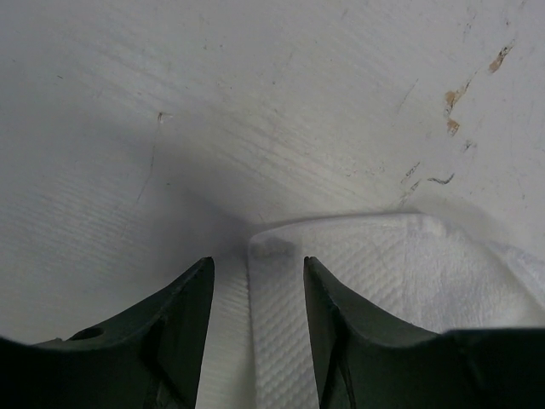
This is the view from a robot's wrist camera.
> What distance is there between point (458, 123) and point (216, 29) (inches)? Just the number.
5.0
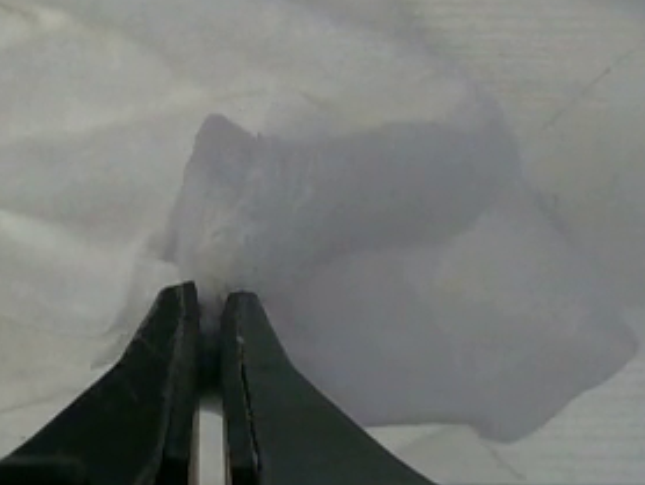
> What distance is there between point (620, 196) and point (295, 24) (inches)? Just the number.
5.2
